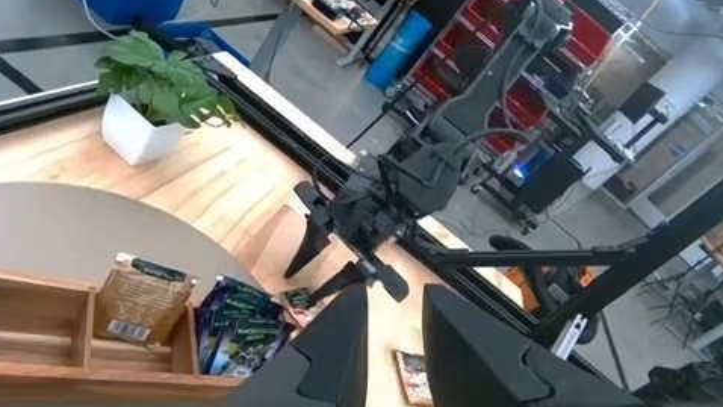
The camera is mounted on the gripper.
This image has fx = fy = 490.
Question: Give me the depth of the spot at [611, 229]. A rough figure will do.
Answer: 483cm.

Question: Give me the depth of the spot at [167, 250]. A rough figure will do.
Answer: 50cm.

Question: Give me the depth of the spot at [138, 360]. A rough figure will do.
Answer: 38cm.

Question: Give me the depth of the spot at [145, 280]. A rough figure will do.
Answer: 37cm.

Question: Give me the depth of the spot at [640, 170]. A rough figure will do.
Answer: 468cm.

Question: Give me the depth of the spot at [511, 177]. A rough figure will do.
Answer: 403cm.

